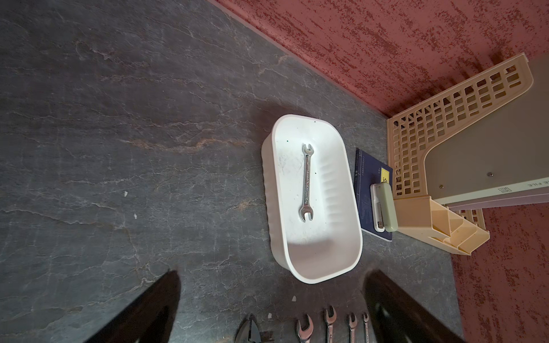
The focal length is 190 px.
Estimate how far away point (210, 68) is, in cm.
34.8
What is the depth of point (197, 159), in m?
0.30
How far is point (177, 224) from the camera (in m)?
0.27
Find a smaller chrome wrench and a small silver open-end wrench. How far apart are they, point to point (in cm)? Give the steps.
Smaller chrome wrench: pixel (306, 209), depth ~ 36.7 cm
Small silver open-end wrench: pixel (330, 319), depth ~ 34.1 cm
Difference in the image plane ~ 18.3 cm
Depth difference = 36.7 - 34.1 = 2.6 cm
Total distance = sqrt(difference in the image plane**2 + depth difference**2) = sqrt(18.3**2 + 2.6**2) = 18.5 cm
